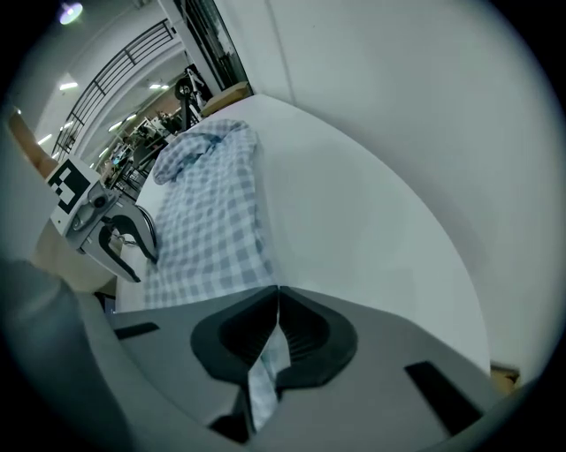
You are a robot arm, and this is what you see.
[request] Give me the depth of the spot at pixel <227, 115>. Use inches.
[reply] 16.9 inches
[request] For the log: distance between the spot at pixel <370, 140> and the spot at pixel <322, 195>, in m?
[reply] 0.213 meters
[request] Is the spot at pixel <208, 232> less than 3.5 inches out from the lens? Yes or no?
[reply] no
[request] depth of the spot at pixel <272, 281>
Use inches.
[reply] 4.5 inches
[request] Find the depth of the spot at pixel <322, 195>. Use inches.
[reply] 5.8 inches
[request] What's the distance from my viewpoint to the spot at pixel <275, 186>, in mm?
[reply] 171 millimeters
